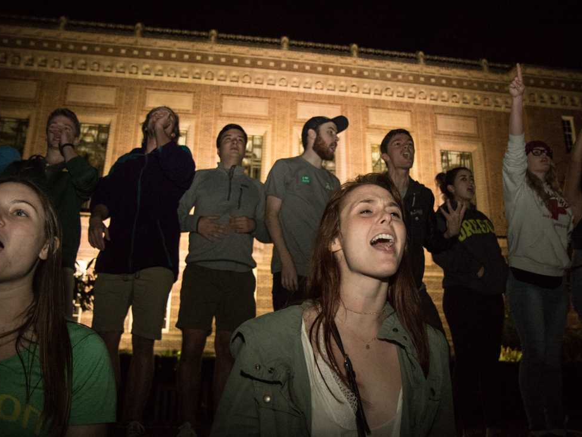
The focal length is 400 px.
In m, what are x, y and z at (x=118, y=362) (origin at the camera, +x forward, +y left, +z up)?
(3.29, 1.41, -1.17)

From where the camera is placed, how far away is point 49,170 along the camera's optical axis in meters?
3.80

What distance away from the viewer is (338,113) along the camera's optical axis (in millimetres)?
16801

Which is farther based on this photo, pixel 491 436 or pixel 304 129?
pixel 304 129

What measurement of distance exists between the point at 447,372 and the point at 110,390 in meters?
1.55

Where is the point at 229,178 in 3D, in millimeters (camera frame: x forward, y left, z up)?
(4409, 670, 436)

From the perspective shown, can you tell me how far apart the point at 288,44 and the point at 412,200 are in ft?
49.0

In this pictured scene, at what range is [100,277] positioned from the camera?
357cm

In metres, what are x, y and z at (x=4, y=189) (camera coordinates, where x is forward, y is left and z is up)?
(1.87, 1.33, 0.14)

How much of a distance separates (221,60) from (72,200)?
14069 mm

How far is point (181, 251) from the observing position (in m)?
14.3

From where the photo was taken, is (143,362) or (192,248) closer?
(143,362)

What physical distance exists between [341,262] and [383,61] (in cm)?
1701

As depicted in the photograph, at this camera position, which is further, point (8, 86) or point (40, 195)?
point (8, 86)

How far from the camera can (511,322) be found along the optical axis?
13.5 meters

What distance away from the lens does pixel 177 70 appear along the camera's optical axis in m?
16.1

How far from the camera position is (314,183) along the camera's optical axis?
420 centimetres

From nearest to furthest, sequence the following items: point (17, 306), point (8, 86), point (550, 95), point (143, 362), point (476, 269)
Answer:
point (17, 306), point (143, 362), point (476, 269), point (8, 86), point (550, 95)

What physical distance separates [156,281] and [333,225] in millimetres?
1930

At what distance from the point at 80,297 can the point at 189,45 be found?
10.8 metres

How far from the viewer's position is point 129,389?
10.5 feet

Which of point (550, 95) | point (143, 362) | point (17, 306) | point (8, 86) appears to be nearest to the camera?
point (17, 306)

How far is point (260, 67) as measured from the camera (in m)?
16.6
